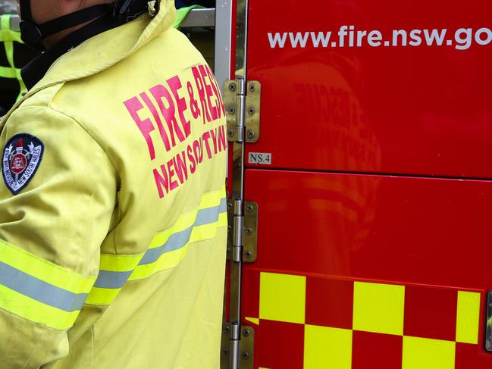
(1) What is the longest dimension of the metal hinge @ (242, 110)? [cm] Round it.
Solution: 11 cm
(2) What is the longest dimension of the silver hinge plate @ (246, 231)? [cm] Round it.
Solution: 11 cm
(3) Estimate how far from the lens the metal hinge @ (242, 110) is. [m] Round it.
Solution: 1.62 m
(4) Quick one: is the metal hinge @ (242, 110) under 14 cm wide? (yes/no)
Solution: yes
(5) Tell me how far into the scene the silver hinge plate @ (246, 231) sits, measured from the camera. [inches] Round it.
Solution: 64 in
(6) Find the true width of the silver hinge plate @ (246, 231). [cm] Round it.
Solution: 5 cm
